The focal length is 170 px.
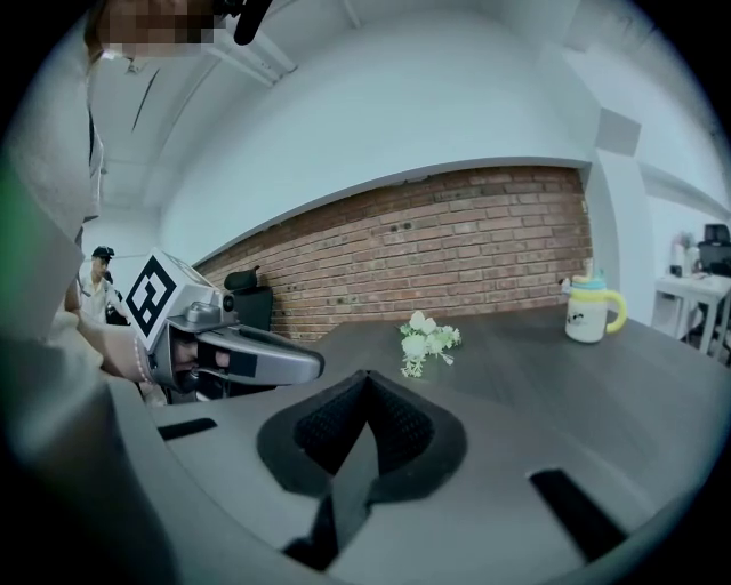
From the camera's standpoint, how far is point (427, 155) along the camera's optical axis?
624 mm

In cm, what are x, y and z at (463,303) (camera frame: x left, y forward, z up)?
(-48.1, 79.4, -6.7)

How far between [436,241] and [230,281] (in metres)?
1.43

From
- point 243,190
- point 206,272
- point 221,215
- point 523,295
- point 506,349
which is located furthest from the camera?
point 206,272

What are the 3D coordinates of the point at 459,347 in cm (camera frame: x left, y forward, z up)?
(-26.0, 43.5, -16.2)

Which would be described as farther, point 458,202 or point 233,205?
point 233,205

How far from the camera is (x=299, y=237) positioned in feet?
3.48

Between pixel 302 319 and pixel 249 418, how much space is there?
92.0 cm

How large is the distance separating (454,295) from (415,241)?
0.33 meters

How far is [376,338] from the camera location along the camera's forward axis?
60.9cm

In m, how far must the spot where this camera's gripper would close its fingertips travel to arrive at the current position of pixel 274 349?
0.07

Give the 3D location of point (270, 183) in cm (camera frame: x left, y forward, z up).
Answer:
(62.6, 93.5, 69.3)

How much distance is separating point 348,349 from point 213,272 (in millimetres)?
1980

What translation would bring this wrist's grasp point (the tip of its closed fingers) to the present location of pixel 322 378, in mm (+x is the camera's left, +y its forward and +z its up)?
(104, 297, -173)

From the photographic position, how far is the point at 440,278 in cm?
81.7

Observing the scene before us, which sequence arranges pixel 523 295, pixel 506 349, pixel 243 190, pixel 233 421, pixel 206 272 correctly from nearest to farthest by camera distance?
pixel 233 421 < pixel 506 349 < pixel 523 295 < pixel 243 190 < pixel 206 272

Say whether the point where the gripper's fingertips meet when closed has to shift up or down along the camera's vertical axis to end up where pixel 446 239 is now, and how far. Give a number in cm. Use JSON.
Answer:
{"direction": "up", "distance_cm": 29.9}

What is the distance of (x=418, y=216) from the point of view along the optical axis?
0.81 meters

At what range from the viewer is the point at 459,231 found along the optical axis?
2.464 feet

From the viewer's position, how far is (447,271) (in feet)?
2.63

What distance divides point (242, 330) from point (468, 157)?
0.93 m

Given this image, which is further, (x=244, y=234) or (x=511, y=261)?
(x=244, y=234)

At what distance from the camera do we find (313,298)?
3.589 feet

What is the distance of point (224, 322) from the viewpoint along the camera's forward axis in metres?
0.14

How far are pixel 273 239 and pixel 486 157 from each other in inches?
53.03

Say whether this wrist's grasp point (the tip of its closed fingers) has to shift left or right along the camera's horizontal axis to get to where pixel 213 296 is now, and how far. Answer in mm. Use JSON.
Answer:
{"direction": "left", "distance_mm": 150}

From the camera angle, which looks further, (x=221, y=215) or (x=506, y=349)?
(x=221, y=215)
